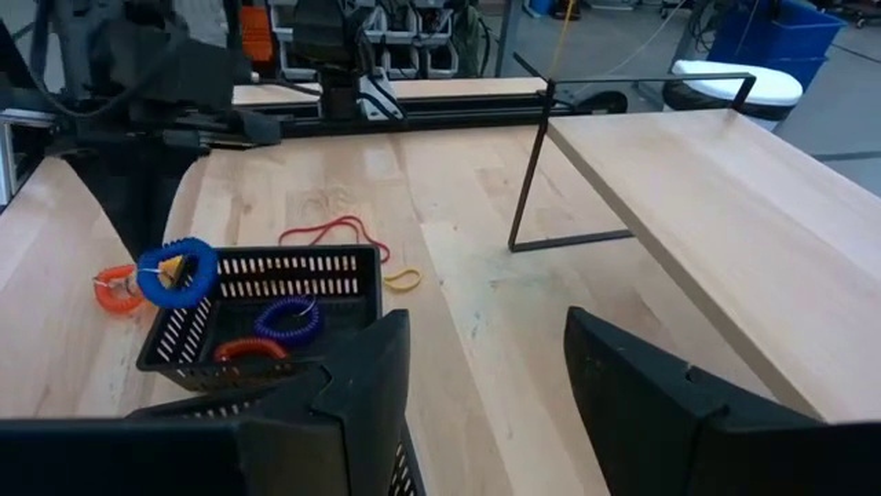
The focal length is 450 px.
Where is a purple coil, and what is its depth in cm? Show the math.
Pixel: (298, 305)
Edge pixels: (255, 321), (320, 321)
Size in pixels = 320 - 255 = 65 px
True size ~ 5.2 cm
Distance = focal length * true size / size in pixels = 450 * 5.2 / 65 = 36.0 cm
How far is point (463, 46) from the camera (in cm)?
241.1
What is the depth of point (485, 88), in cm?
74.7
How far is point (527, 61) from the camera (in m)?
2.998
